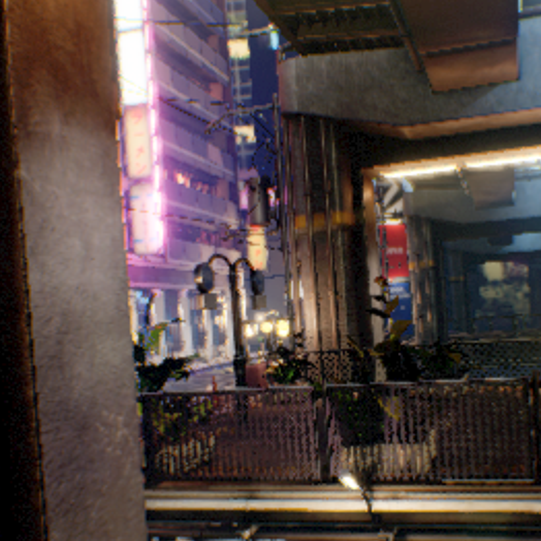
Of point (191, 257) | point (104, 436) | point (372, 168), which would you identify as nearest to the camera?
point (104, 436)

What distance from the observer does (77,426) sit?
6.11 m

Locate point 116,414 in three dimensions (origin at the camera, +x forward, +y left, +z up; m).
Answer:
(6.69, 1.50, -1.47)

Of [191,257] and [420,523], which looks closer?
[420,523]

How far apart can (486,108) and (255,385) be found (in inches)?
373

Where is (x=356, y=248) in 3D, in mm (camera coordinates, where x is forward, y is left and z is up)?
(19071, -2564, 544)

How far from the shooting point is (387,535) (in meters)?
7.42

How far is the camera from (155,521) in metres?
8.82

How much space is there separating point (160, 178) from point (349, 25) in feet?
65.0

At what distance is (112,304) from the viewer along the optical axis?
269 inches

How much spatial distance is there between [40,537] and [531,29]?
15.9 metres

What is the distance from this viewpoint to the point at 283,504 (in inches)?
316

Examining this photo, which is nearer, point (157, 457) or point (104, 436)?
point (104, 436)

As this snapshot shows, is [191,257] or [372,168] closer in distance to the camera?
[372,168]

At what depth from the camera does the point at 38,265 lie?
589cm

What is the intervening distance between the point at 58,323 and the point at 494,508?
16.6ft

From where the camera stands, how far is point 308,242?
18.4 metres

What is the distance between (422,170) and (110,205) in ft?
46.3

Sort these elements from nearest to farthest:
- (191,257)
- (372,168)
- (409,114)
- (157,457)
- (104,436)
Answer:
(104,436), (157,457), (409,114), (372,168), (191,257)

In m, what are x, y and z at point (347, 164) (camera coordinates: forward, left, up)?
(18.93, -2.29, 2.92)

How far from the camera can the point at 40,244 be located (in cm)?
595

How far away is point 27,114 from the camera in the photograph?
6.01m

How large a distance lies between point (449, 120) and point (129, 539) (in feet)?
44.6
